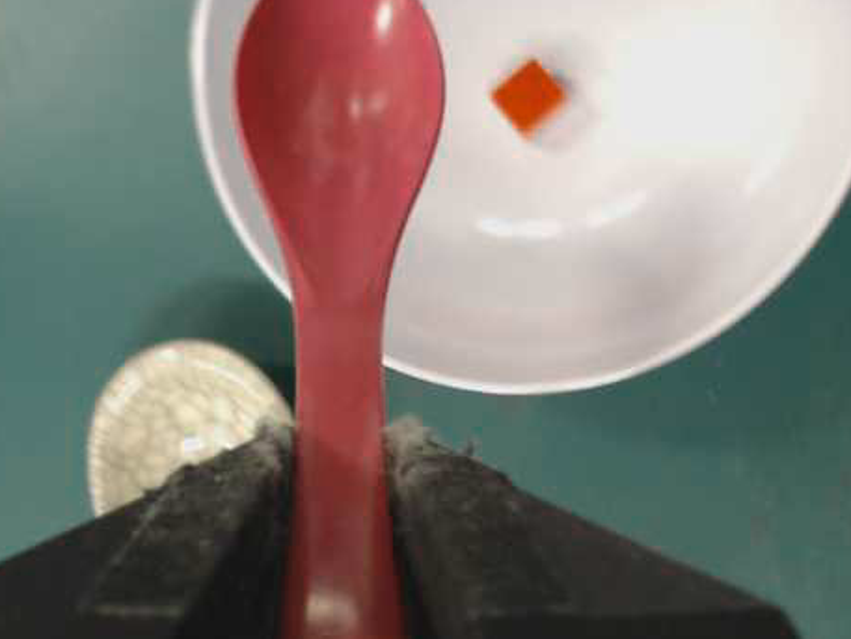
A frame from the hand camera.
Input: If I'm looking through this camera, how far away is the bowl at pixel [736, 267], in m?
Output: 0.274 m
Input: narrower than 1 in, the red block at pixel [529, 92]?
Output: yes
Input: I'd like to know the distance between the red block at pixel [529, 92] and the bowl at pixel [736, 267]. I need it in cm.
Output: 7.5 cm
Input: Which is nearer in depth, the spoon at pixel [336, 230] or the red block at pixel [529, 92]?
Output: the spoon
